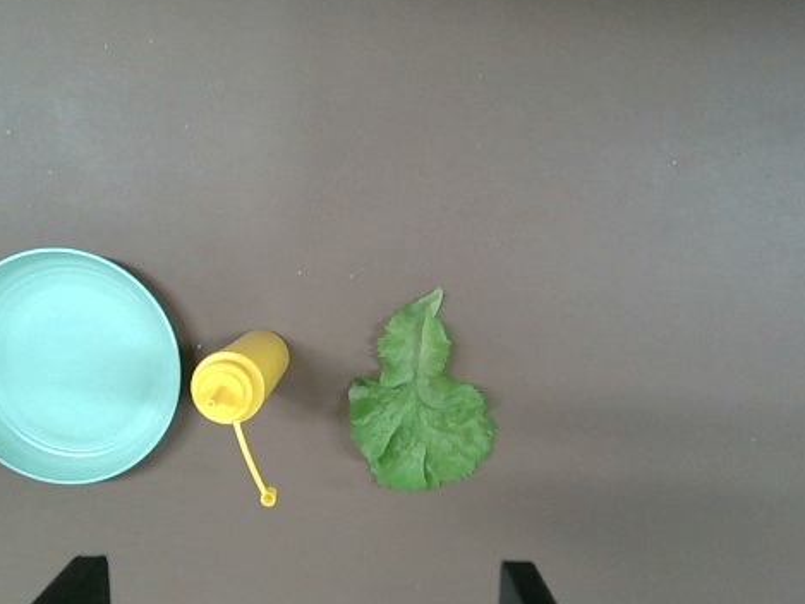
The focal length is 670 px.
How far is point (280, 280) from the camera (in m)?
0.555
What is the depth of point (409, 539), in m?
0.583
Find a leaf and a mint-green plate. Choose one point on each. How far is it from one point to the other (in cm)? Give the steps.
Leaf: at (421, 424), depth ≈ 55.9 cm
Mint-green plate: at (62, 347), depth ≈ 56.1 cm
Gap across the image ≈ 31.0 cm
Depth gap = 56.1 − 55.9 = 0.2 cm
Total distance = √(gap across the image² + depth gap²) = √(31.0² + 0.2²) = 31.0 cm
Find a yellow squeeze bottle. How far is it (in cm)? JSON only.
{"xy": [234, 381], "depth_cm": 41.3}
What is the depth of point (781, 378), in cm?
55.5
